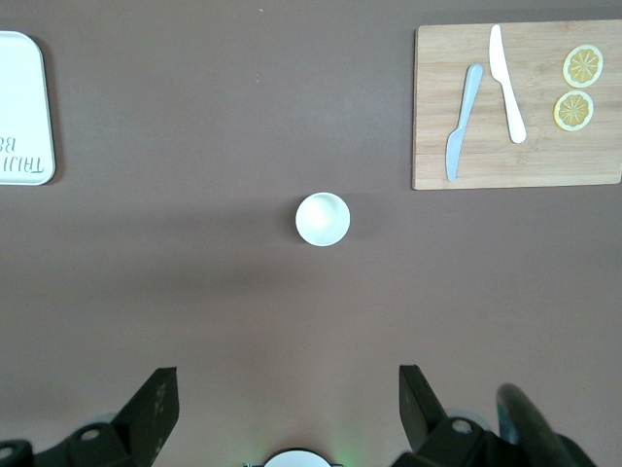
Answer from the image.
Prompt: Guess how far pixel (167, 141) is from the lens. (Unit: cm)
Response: roughly 58.8 centimetres

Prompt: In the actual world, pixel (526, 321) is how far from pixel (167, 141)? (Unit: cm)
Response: roughly 67.6 centimetres

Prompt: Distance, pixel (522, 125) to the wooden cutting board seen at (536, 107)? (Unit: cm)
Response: roughly 3.5 centimetres

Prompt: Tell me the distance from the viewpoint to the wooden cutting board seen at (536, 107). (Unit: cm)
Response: roughly 57.6 centimetres

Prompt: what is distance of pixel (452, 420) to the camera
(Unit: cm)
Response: roughly 10.7 centimetres

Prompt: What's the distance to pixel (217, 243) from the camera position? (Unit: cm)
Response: roughly 62.1 centimetres

